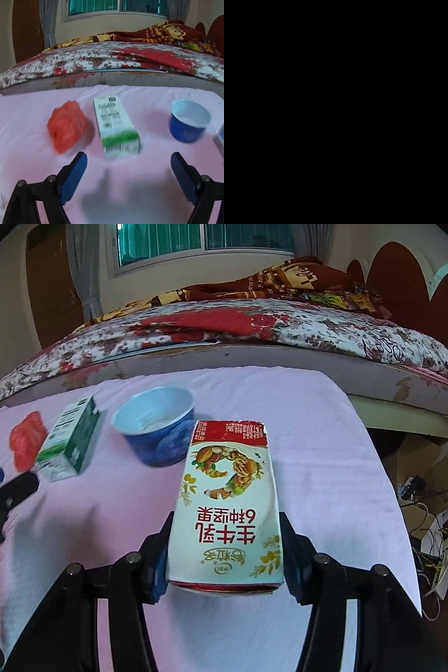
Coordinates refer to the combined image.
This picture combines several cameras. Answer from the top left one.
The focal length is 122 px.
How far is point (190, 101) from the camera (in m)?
0.225
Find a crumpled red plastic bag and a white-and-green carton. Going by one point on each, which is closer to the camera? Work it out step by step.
Crumpled red plastic bag: pixel (66, 125), depth ≈ 16.0 cm
White-and-green carton: pixel (114, 124), depth ≈ 18.8 cm
Depths: 16.0 < 18.8
Closer to the camera: crumpled red plastic bag
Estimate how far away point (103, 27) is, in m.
1.345
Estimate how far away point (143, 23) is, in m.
1.334
